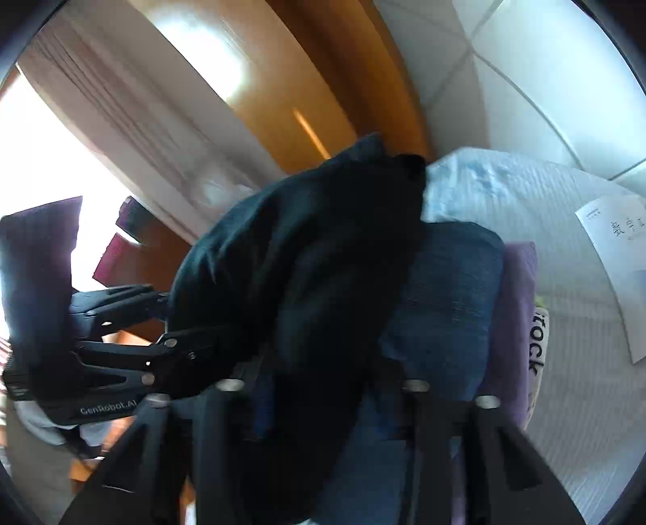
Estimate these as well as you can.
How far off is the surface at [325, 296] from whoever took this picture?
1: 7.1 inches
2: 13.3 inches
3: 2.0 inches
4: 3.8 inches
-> 4
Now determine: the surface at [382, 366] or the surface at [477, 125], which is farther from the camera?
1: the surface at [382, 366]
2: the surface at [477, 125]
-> 2
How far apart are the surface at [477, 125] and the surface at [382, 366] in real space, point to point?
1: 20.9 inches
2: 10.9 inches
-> 1
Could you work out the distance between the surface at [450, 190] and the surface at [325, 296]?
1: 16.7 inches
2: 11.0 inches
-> 2
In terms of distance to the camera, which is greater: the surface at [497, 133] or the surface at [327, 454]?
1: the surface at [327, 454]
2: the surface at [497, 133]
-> 2
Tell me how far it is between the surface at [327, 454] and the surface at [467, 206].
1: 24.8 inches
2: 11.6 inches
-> 2
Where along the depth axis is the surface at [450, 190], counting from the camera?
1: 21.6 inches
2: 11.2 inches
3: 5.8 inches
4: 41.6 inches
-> 2
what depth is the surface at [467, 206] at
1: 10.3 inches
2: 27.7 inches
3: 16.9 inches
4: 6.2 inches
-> 1
